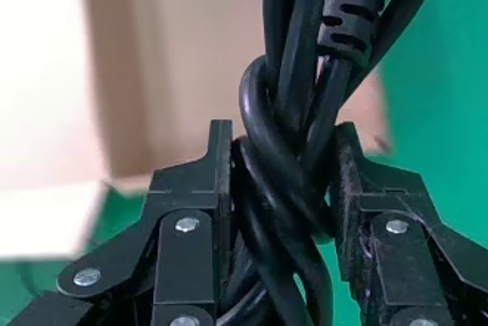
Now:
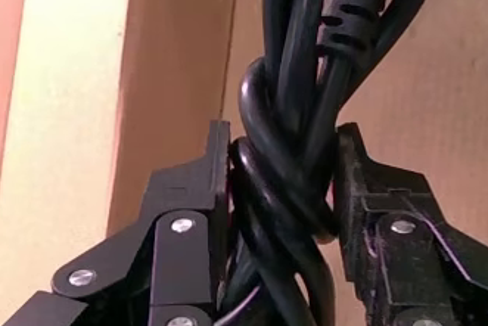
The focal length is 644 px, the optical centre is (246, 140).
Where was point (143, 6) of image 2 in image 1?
out of view
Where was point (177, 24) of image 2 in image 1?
out of view
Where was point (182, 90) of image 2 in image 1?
out of view
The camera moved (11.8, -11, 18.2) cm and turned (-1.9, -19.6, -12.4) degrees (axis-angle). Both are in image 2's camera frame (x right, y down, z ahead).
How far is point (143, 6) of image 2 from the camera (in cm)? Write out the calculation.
In image 1: out of view, so can't triangulate
Depth by eye ~ 27.4 cm
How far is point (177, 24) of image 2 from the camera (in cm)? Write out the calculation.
In image 1: out of view, so can't triangulate
Depth by eye ~ 28.5 cm
